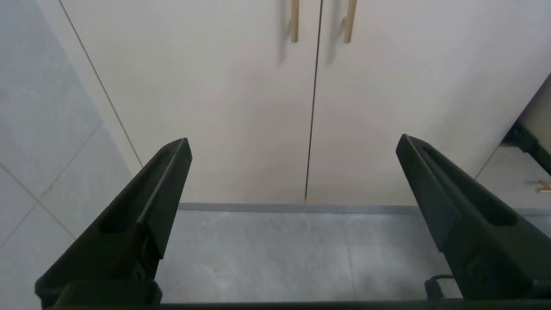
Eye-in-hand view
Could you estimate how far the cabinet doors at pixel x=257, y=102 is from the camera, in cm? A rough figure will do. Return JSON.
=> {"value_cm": 48}
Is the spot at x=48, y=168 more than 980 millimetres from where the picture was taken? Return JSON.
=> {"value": false}
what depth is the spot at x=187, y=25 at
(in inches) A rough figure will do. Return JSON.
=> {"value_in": 16}
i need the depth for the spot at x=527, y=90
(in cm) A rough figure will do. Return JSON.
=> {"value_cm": 46}
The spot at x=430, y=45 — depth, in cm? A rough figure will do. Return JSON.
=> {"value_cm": 41}
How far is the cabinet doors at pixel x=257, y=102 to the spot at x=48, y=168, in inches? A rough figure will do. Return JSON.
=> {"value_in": 14}
